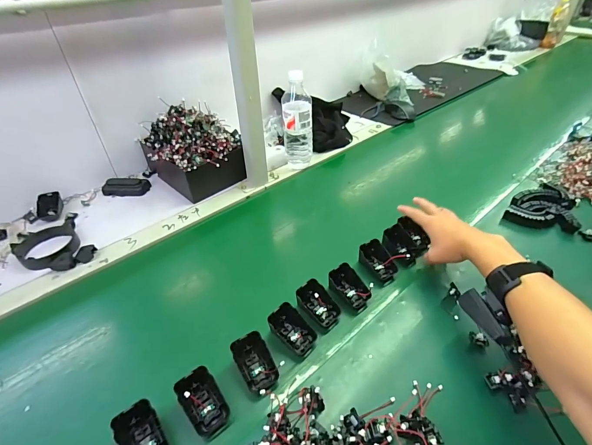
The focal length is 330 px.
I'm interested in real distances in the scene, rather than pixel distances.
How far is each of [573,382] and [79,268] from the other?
27.79 inches

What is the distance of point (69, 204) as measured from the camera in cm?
74.1

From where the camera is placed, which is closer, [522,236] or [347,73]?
[522,236]

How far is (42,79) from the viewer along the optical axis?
0.643 m

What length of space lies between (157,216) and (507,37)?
6.601 ft

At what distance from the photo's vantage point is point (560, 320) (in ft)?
1.055

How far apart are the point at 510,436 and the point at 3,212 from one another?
94.6 centimetres

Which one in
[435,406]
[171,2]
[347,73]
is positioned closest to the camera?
[435,406]

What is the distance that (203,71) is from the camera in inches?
32.74

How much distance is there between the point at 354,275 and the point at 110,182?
0.617 metres

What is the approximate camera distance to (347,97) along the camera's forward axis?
1.251 meters

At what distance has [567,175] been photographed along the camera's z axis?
2.463ft

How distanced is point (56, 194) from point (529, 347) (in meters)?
0.888

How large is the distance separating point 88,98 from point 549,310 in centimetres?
88.0

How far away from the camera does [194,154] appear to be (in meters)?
0.707

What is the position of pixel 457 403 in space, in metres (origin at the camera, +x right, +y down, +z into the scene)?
(0.198, 0.222, 0.404)

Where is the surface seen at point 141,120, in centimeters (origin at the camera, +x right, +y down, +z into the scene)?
(-37.8, -24.9, 80.5)

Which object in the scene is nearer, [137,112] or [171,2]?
[171,2]

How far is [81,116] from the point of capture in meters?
0.717

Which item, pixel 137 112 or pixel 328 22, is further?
pixel 328 22

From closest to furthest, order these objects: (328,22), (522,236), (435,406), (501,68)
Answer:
(435,406) → (522,236) → (328,22) → (501,68)

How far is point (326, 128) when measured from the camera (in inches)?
36.08

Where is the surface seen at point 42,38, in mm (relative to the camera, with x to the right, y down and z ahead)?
(-470, -341, 610)
